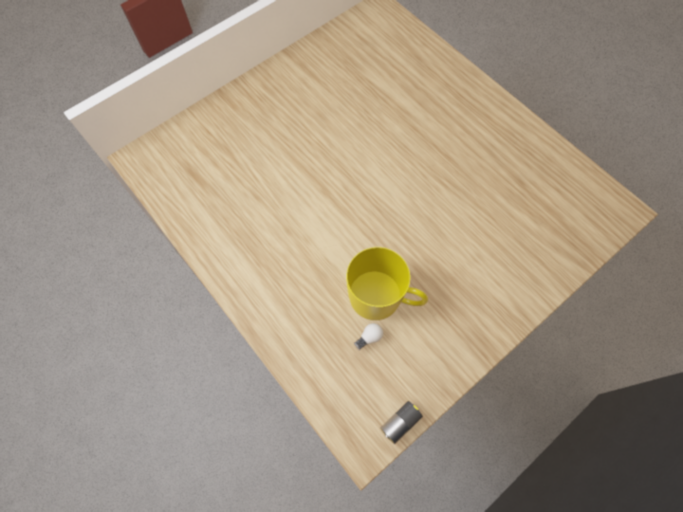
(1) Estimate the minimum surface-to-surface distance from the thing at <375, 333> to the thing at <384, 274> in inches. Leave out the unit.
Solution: 0.3
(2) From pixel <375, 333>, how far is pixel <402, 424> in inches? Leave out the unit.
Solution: 5.7
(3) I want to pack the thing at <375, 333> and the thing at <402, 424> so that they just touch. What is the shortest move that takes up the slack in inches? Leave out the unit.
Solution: 4.1
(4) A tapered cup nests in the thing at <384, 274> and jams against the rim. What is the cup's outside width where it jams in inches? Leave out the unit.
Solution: 3.8
